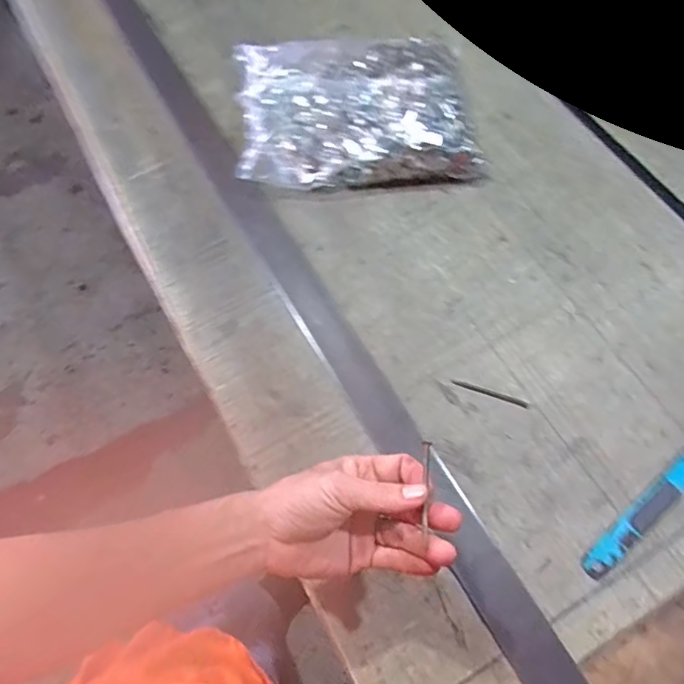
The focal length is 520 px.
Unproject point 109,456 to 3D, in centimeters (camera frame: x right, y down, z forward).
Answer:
(-62.0, 30.6, 139.1)

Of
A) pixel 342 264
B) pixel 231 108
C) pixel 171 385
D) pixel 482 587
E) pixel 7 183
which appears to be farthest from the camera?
pixel 7 183

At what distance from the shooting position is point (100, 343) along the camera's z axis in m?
1.527

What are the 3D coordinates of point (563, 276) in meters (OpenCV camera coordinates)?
(0.250, -0.074, 0.587)

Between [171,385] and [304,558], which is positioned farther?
[171,385]

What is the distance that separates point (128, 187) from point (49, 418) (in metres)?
1.010

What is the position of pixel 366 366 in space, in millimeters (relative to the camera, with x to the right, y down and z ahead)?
(26, 26, 556)

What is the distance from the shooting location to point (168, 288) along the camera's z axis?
603mm

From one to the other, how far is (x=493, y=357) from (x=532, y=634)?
25.7 cm

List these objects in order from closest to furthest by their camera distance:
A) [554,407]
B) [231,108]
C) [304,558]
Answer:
[304,558], [554,407], [231,108]

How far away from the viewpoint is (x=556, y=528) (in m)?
0.483

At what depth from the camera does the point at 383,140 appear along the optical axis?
611mm

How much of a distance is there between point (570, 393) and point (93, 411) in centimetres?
127.4

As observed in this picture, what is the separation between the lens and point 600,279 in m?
0.582

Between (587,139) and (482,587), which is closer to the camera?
(482,587)

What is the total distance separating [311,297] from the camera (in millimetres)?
590

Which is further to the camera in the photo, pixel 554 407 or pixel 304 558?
pixel 554 407

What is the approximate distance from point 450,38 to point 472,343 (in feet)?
1.515

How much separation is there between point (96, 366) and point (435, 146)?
1201 mm

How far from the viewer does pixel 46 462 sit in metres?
1.376

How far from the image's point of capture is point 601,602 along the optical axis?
0.458m

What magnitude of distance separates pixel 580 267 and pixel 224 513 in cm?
46.5

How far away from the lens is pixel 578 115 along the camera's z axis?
0.684 meters
